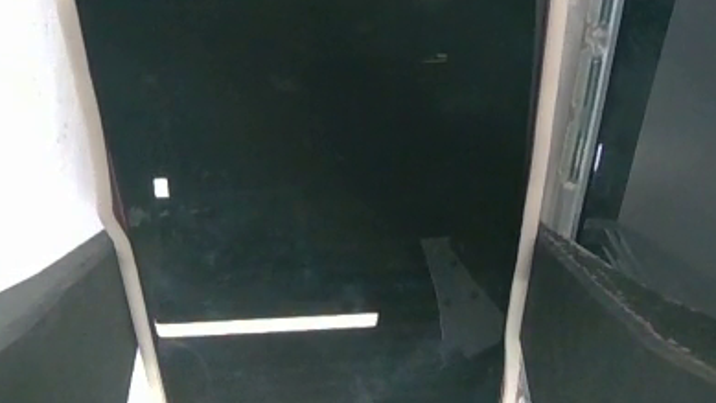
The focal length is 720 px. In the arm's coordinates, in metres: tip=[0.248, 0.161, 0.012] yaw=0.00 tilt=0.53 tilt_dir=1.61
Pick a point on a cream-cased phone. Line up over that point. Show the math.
Cream-cased phone: pixel (308, 126)
Where the gripper would land: (332, 236)
Error right in the picture ~ -0.002 m
Error up in the picture ~ 0.032 m
Picture right, in the arm's axes = (cos(yaw), sin(yaw)) = (cos(0.00), sin(0.00)) = (1.000, 0.000)
Picture up, in the arm's axes = (-sin(yaw), cos(yaw)) = (0.000, 1.000)
Move = error right * picture right + error up * picture up = -0.002 * (1.000, 0.000) + 0.032 * (0.000, 1.000) = (-0.002, 0.032) m
Target = tip + move = (0.248, 0.161) + (-0.002, 0.032) = (0.246, 0.193) m
Length of the move = sqrt((-0.002)**2 + 0.032**2) = 0.032 m
Lined up before the move (within 0.02 m)? 0.032 >= 0.02, so no
